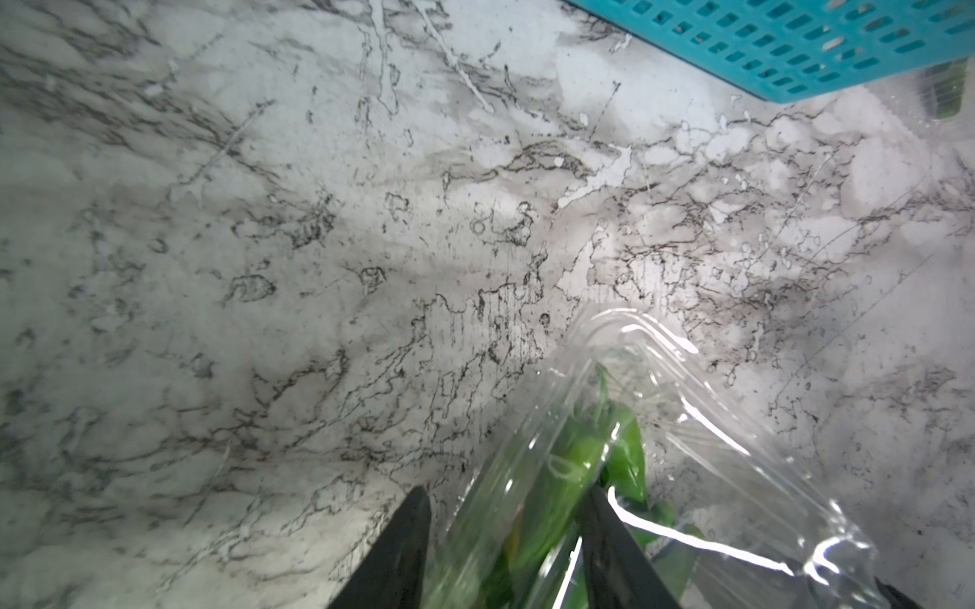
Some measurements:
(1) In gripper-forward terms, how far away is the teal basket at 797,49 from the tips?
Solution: 11.2 cm
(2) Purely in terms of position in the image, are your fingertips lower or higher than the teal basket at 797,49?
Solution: lower
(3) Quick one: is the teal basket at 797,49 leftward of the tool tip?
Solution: no
